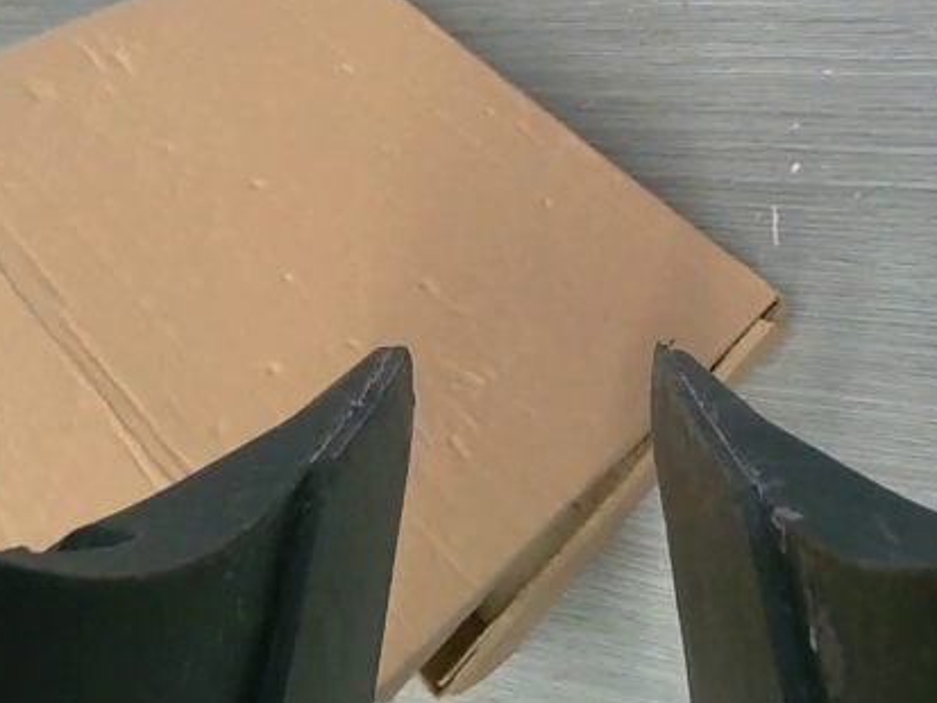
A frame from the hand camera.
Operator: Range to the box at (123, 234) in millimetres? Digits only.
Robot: 277
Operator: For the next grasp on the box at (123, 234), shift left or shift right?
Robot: left
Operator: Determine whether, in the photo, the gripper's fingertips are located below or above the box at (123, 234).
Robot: below
